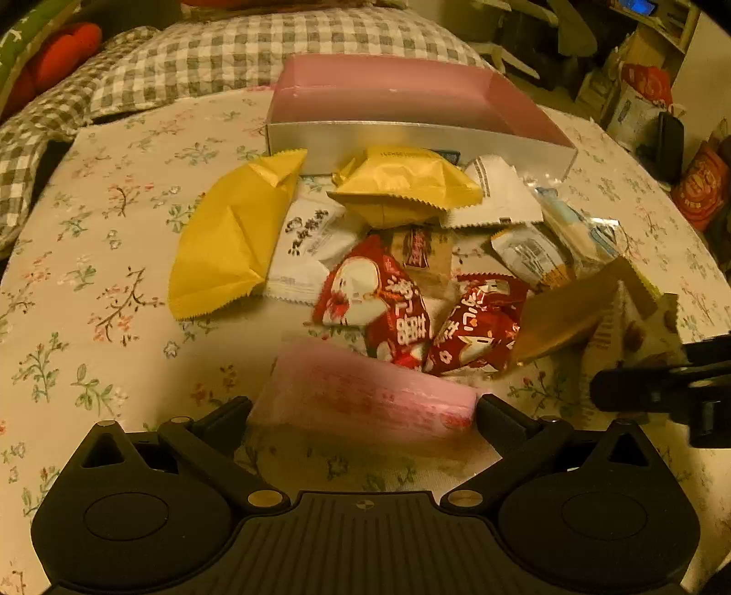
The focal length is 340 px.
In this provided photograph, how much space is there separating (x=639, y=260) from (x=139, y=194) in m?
0.428

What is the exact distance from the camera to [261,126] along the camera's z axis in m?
0.287

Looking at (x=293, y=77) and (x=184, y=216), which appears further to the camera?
(x=293, y=77)

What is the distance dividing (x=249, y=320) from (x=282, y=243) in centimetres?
4.7

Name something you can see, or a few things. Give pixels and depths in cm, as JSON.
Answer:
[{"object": "pink box", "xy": [411, 137], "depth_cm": 22.2}, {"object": "grey checked blanket", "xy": [205, 55], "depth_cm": 30.4}, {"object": "pink packet", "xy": [365, 394], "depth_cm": 12.8}]

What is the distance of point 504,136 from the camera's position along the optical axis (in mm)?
222

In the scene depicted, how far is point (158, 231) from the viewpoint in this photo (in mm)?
202

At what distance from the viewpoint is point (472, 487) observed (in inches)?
2.44

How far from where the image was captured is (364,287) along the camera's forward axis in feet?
0.501

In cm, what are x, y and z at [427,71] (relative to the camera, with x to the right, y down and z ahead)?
(7.4, -27.3, 34.3)

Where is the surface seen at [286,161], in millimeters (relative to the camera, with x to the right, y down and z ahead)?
(-47, -82, 189)

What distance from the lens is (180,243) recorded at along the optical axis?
0.497 feet

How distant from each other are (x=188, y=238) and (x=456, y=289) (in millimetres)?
142

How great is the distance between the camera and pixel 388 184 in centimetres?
15.4

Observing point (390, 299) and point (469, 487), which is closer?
point (469, 487)

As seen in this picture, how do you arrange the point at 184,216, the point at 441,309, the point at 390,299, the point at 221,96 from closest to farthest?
the point at 390,299 → the point at 441,309 → the point at 184,216 → the point at 221,96

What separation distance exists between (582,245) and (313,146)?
193 millimetres

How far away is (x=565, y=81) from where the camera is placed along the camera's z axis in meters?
1.492
